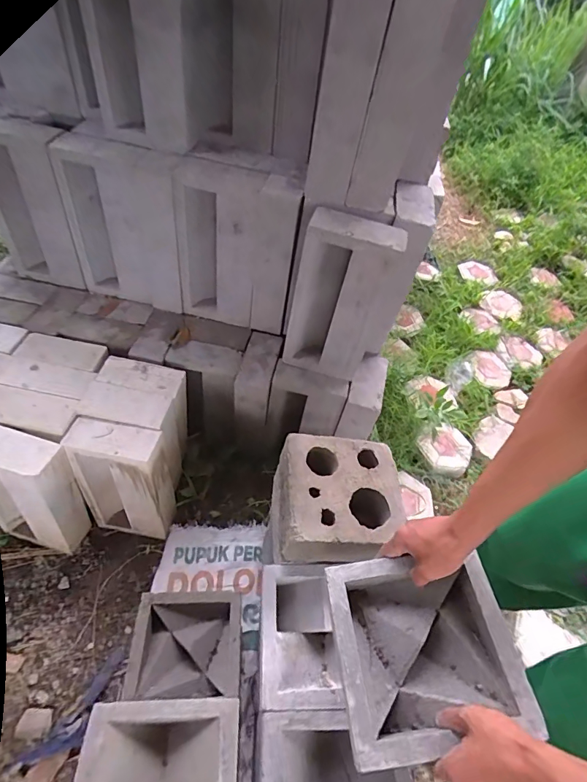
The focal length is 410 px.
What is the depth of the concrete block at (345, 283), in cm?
97.7
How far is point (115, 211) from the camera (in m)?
0.97
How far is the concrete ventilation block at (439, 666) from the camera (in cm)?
49.1
